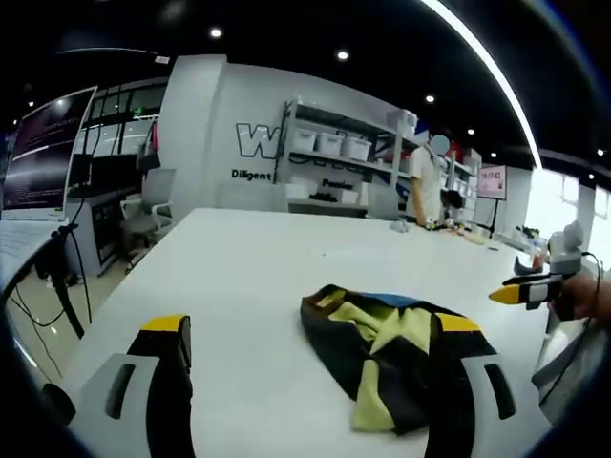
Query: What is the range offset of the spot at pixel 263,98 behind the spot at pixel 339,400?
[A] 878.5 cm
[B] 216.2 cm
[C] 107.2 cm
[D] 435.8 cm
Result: B
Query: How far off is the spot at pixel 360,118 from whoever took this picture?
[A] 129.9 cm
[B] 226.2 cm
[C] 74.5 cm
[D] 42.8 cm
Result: B
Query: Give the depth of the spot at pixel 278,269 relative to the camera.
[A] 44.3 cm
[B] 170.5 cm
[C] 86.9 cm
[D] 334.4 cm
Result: A
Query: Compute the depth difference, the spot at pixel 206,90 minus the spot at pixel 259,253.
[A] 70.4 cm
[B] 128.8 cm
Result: B
